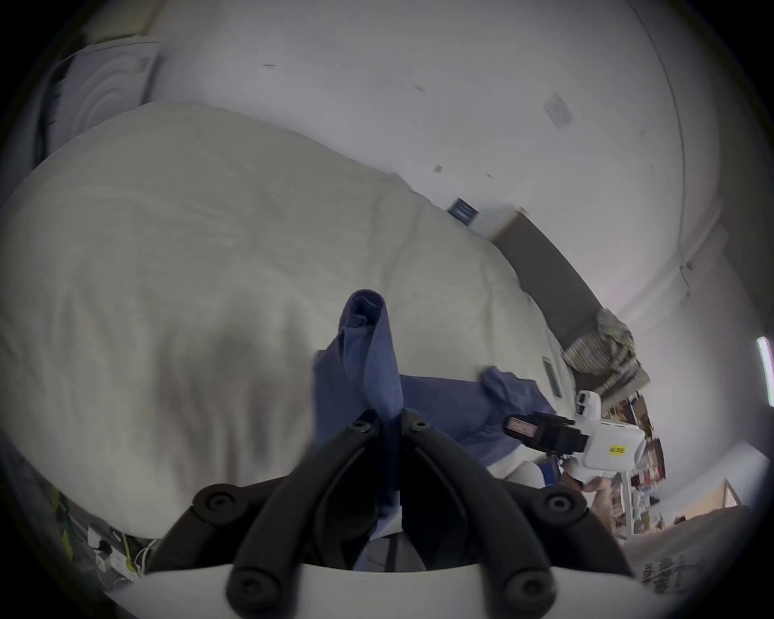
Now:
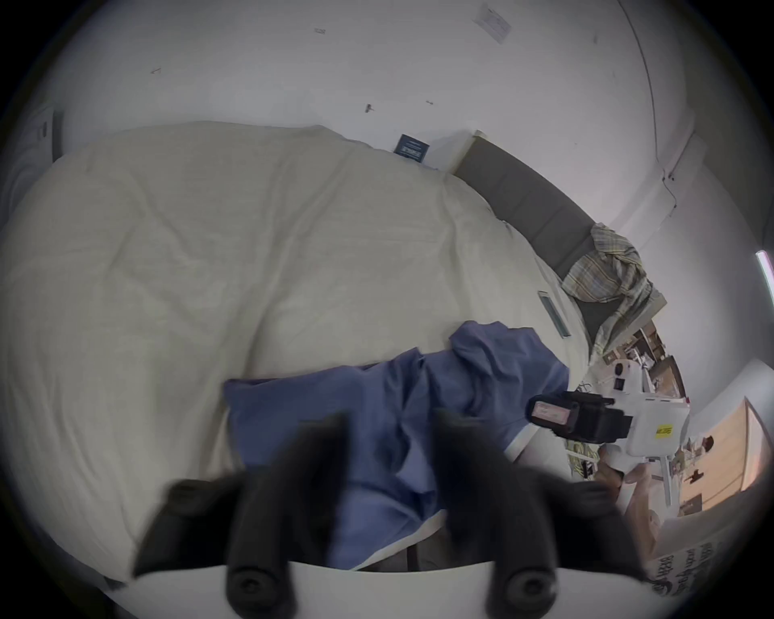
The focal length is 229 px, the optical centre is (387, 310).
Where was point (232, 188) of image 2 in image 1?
[343, 220]
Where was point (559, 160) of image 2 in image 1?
[586, 243]
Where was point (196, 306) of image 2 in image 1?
[332, 308]
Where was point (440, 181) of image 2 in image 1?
[482, 248]
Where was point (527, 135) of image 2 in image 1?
[562, 217]
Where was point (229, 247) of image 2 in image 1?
[351, 271]
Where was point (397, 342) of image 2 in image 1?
[450, 368]
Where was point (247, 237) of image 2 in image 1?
[362, 268]
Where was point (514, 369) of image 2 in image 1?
[518, 404]
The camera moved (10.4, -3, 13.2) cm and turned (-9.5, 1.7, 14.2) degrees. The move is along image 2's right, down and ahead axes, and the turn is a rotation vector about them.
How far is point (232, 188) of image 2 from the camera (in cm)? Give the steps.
Match in image 1: (343, 220)
Lens distortion: too large to triangulate
Estimated depth ~ 30.4 cm
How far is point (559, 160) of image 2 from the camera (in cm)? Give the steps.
Match in image 1: (586, 243)
Lens distortion: too large to triangulate
Estimated depth ~ 123.5 cm
